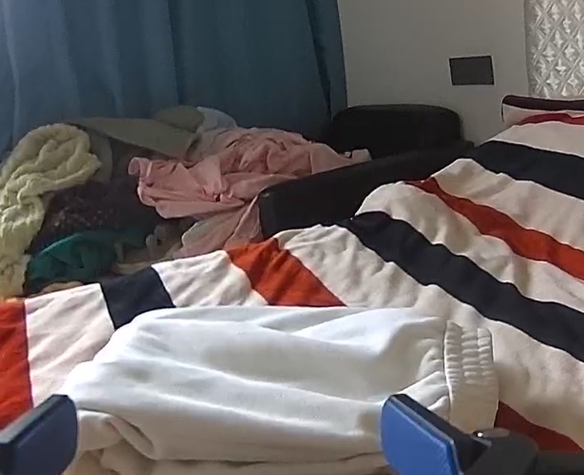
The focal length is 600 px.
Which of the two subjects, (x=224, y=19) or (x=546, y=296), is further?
(x=224, y=19)

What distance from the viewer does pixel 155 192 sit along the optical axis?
157.6 cm

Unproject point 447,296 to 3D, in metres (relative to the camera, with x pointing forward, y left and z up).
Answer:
(0.725, -0.192, -0.071)

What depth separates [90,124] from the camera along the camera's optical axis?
5.849 ft

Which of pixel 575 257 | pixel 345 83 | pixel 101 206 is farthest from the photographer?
pixel 345 83

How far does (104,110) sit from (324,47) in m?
0.893

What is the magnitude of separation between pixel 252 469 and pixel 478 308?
1.276 ft

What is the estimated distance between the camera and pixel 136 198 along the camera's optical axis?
160.1 centimetres

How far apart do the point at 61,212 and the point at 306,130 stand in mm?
1084

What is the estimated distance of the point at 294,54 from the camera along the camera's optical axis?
87.14 inches

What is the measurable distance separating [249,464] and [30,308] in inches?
21.46

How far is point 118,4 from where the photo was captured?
1869 mm

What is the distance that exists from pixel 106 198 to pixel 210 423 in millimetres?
1301

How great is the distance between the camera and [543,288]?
28.26 inches

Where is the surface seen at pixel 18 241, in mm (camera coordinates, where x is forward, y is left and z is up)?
(1459, 714, -5)

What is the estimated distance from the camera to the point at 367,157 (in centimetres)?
186.3

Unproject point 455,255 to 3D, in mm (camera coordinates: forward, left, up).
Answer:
(836, -233, -25)

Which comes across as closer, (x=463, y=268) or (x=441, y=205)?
(x=463, y=268)

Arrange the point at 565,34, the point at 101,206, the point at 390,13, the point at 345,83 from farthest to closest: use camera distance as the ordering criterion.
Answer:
1. the point at 345,83
2. the point at 390,13
3. the point at 101,206
4. the point at 565,34

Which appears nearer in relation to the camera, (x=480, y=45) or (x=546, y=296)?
(x=546, y=296)

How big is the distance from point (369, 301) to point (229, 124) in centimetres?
143.5

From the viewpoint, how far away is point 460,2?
1699 mm

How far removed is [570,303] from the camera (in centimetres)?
65.9
